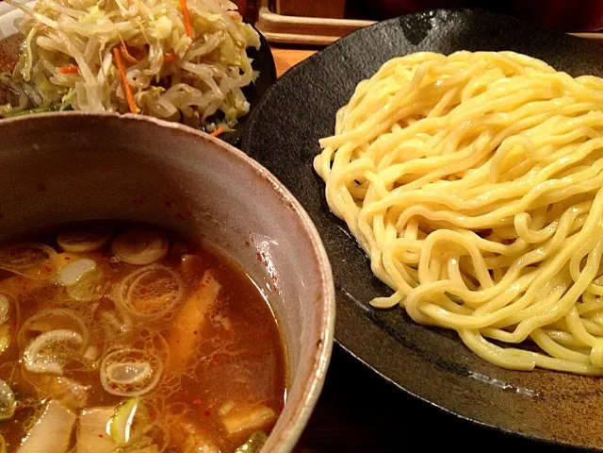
### Guess how far the bamboo shoot piece at column 191, row 323 is from the lens.
approx. 28.2 centimetres

### Guess how far the surface at column 25, row 128 is from the lens.
approx. 27.0 centimetres

### Find the distance between the bamboo shoot piece at column 191, row 323 and the sliced green onion at column 42, row 355.
approx. 4.5 centimetres

### Compute the depth of the sliced green onion at column 42, row 355 in camera coordinates.
approx. 27.0 centimetres

### camera to the surface at column 149, row 154 distance pls
approx. 28.2 centimetres

